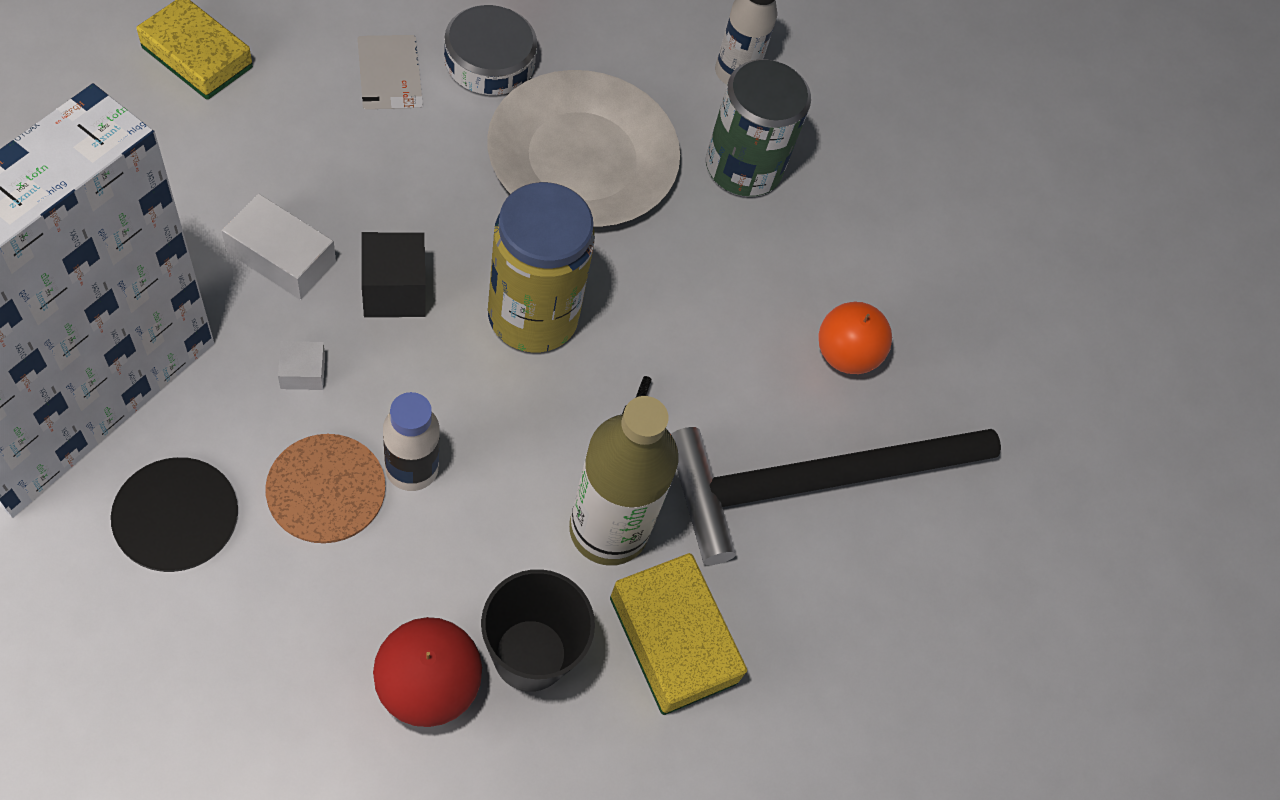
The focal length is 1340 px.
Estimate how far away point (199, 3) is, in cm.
125.1
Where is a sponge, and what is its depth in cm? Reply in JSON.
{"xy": [677, 633], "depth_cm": 100.1}
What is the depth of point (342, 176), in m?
1.187
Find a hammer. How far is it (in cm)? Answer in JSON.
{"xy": [804, 477], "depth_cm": 108.9}
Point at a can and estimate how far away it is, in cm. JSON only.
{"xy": [490, 49], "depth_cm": 123.0}
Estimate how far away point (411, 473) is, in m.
1.031
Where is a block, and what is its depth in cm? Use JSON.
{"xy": [301, 365], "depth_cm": 107.3}
